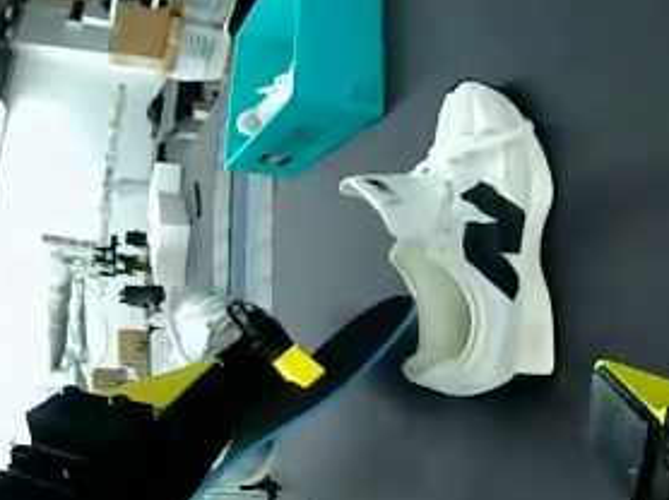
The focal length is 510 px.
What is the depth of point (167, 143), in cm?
415.0
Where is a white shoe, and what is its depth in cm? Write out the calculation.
Position in the image: (465, 217)
Endpoints: (433, 147), (514, 376)
Size in pixels = sqrt((514 - 433)^2 + (376 - 147)^2) = 243 px
Physical size ≈ 20.9 cm
Depth = focal length * physical size / size in pixels = 510 * 20.9 / 243 = 43.9 cm
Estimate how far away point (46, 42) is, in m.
3.977
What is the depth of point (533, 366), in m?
0.402
